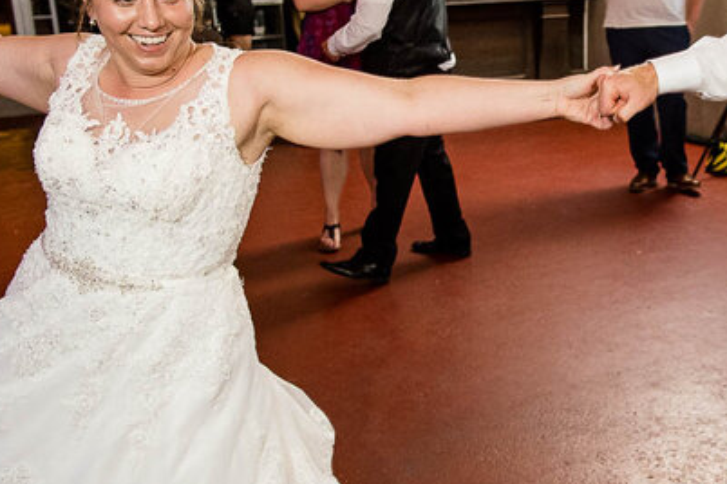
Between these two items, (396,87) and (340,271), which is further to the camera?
(340,271)

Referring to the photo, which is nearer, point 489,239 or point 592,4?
point 489,239

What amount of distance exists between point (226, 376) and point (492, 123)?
2.44 feet

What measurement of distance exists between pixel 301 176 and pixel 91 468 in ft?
16.5

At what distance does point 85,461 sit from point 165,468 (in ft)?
0.47

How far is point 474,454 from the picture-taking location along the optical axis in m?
3.05

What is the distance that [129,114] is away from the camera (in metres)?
2.11

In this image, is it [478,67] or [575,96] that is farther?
[478,67]

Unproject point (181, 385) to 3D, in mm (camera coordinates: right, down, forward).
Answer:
(-343, 279, 2012)

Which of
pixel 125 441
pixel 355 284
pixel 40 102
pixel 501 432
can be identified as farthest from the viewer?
pixel 355 284

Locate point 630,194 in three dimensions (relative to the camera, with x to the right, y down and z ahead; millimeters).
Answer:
(1630, -294, 5919)

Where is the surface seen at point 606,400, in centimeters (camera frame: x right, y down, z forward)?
(83, 54, 333)

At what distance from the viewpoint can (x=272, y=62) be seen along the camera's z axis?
2.09 metres

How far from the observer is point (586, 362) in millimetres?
3630

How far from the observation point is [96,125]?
2.11m

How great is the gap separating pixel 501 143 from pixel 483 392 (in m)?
4.44

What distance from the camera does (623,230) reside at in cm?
520

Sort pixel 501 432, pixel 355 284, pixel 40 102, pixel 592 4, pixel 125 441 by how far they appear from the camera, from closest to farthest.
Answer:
pixel 125 441
pixel 40 102
pixel 501 432
pixel 355 284
pixel 592 4

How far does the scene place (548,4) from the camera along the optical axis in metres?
8.76

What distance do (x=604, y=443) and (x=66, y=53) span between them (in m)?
1.89

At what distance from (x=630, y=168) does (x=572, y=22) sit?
280cm

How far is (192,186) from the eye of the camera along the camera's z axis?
6.64ft

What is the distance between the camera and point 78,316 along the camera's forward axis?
6.80 feet
